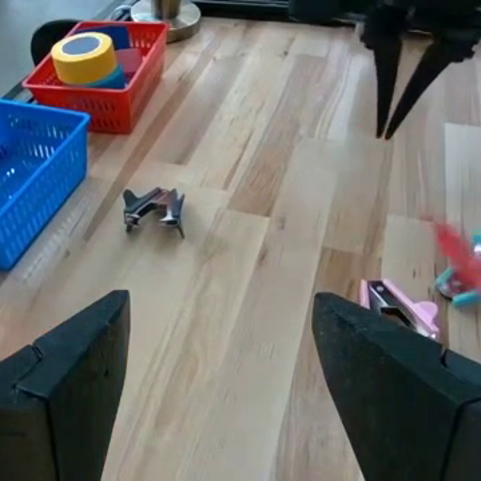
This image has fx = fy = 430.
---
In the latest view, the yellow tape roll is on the left.
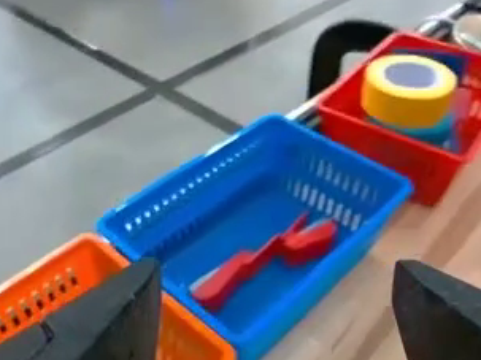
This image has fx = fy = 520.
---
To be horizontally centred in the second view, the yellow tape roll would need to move left.
